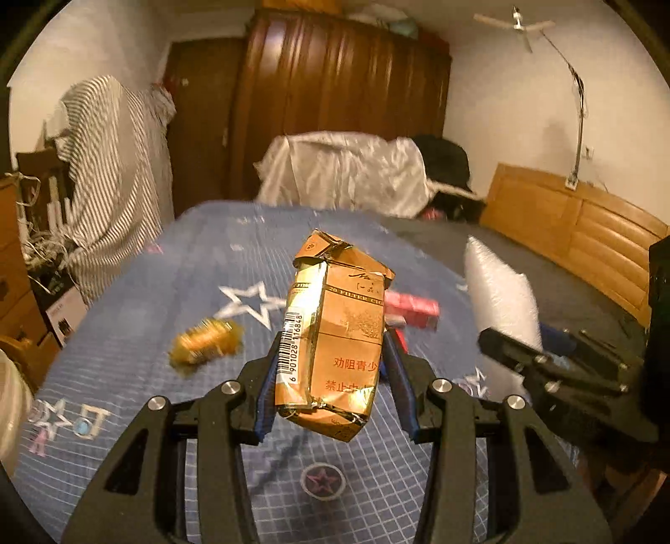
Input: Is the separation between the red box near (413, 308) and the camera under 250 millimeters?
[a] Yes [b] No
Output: b
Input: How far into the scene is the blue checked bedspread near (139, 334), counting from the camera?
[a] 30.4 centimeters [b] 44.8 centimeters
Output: a
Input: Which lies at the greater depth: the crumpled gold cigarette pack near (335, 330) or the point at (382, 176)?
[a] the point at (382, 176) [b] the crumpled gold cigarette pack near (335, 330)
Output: a
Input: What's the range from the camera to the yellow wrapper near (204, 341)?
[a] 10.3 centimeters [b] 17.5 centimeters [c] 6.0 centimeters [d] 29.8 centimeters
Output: d
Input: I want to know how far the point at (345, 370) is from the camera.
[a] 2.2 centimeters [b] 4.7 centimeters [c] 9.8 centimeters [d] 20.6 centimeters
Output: c
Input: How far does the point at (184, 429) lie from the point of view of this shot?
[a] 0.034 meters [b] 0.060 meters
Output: b
